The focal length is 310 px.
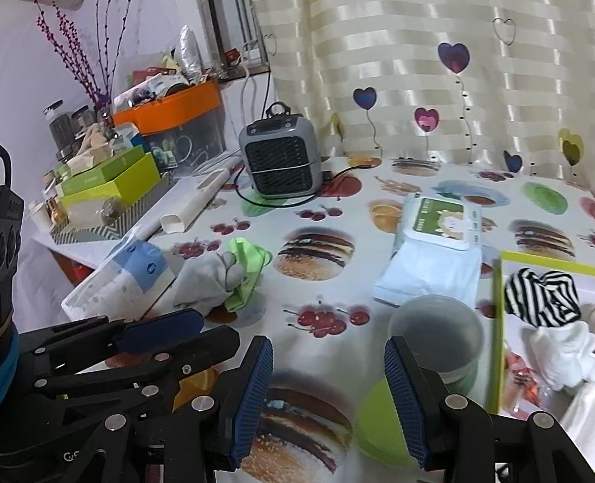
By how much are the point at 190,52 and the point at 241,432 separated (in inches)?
33.70

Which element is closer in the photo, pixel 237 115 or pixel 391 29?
pixel 391 29

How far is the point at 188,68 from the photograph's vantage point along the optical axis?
67.0 cm

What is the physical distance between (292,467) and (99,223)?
56.9 centimetres

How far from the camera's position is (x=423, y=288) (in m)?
0.243

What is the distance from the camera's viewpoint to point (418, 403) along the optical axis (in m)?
0.072

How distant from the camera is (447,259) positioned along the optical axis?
0.238m

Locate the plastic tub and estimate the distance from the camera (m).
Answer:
(437,332), 0.189 m

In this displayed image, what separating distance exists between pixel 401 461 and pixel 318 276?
226 mm

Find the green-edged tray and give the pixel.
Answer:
(556, 270)

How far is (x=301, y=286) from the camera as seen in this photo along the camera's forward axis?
13.10 inches

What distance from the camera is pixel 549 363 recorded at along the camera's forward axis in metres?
0.147

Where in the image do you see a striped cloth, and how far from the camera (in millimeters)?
(543,300), 209 millimeters

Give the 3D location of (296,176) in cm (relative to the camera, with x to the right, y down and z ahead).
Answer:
(-0.3, -10.1, 46.9)

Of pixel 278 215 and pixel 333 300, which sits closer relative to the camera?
pixel 333 300

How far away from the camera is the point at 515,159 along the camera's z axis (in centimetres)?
47.2

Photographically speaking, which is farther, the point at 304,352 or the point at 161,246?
the point at 161,246

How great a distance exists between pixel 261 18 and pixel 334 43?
0.163m

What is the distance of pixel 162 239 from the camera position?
1.598 ft

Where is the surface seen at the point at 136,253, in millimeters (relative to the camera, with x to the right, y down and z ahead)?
(-200, 11, 339)
